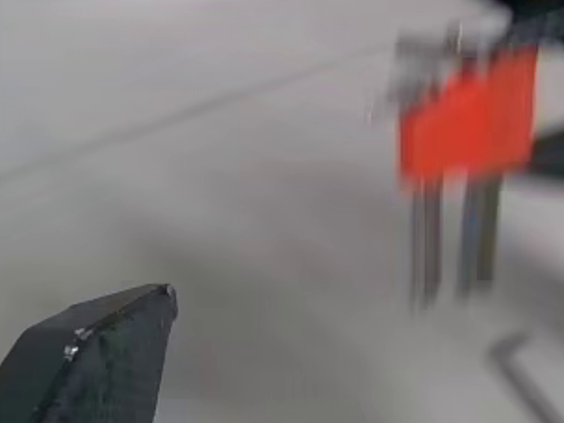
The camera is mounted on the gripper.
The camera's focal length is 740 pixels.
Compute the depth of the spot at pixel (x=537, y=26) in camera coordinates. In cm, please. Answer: 16.5 cm
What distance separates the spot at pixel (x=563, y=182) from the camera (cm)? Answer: 19.1 cm
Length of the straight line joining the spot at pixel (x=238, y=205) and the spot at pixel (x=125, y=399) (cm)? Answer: 21.3 cm
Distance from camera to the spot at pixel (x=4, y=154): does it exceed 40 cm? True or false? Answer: false
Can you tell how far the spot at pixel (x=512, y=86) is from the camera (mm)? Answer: 159 mm
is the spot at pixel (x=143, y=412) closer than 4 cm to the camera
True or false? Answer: false
